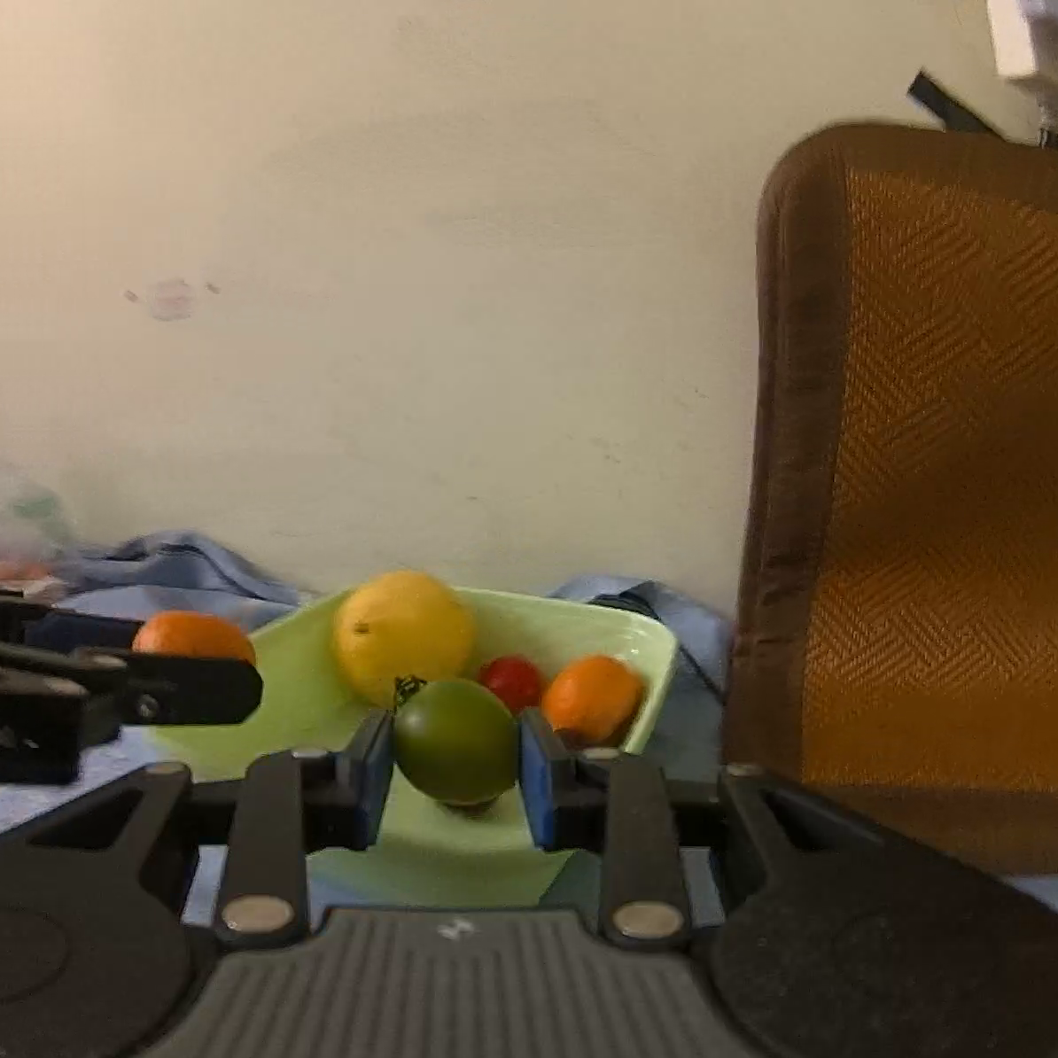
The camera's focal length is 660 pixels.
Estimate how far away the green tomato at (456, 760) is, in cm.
14.1
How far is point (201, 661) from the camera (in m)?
0.148
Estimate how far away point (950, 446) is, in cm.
22.3
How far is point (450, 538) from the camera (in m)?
0.370
